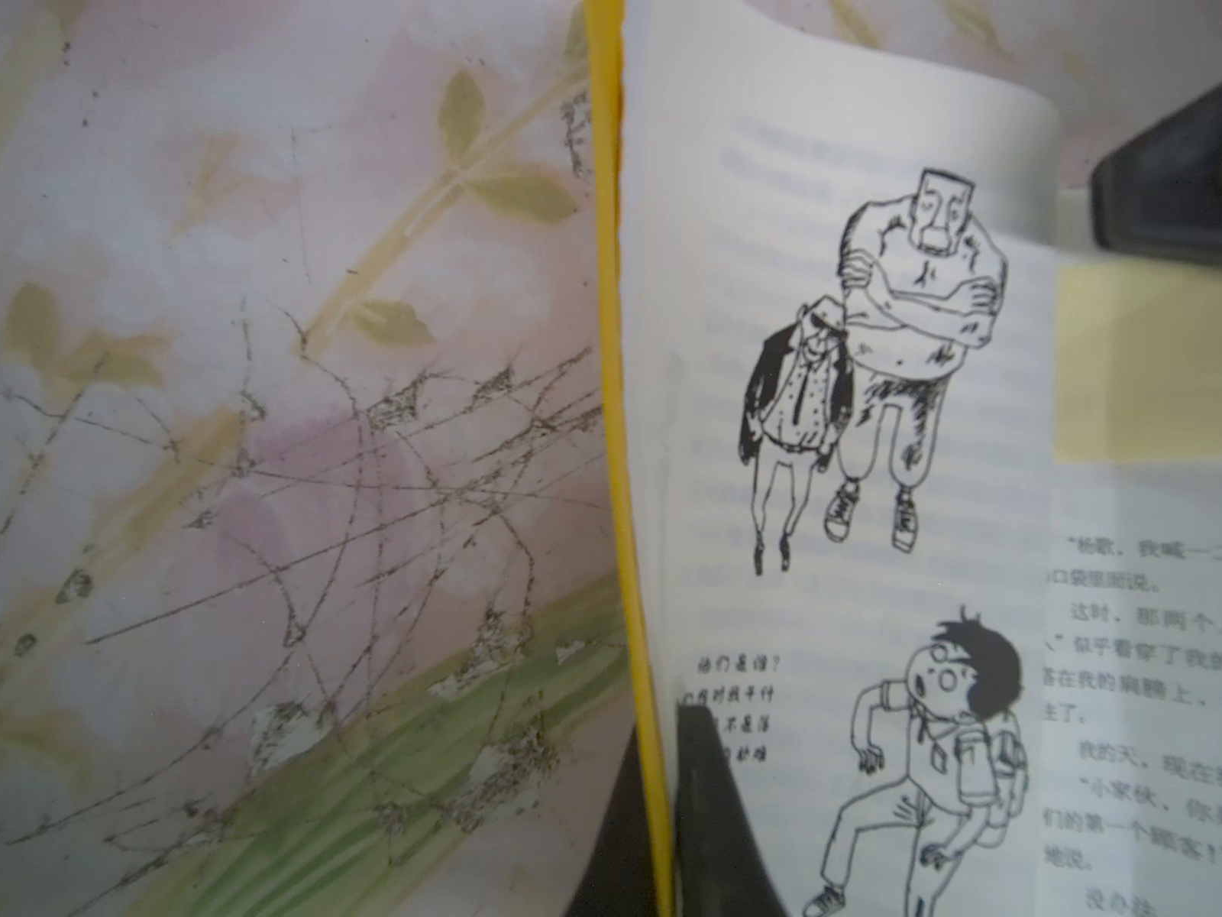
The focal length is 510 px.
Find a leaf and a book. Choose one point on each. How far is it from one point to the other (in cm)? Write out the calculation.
Leaf: at (464, 109), depth: about 14.5 cm
Book: at (1050, 685), depth: about 12.4 cm
Gap in the image plane: about 20.7 cm
Depth gap = 14.5 - 12.4 = 2.1 cm
Distance = sqrt(gap in the image plane^2 + depth gap^2) = sqrt(20.7^2 + 2.1^2) = 20.8 cm
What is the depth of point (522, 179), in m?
0.144
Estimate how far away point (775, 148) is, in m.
0.135
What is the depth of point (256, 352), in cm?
13.1
